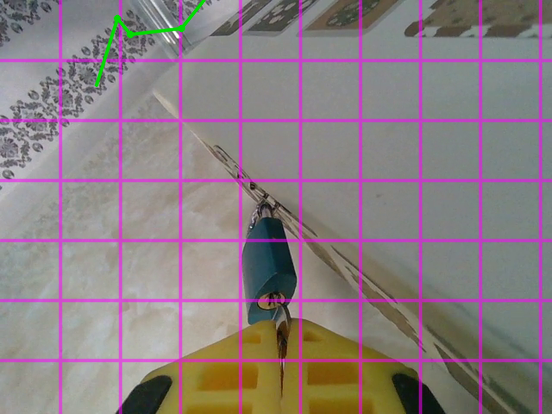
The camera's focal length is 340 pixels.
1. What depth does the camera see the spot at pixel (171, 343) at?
Close to 175 millimetres.
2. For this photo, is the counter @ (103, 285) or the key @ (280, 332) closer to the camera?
That would be the key.
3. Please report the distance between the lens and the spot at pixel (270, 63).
Maybe 116 millimetres.
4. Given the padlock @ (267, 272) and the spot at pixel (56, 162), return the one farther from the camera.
My answer is the spot at pixel (56, 162).
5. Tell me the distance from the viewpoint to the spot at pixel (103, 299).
234 millimetres or so.
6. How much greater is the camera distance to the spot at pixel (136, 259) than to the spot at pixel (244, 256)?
By about 138 millimetres.
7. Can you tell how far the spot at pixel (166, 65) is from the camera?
I'd say 693 millimetres.
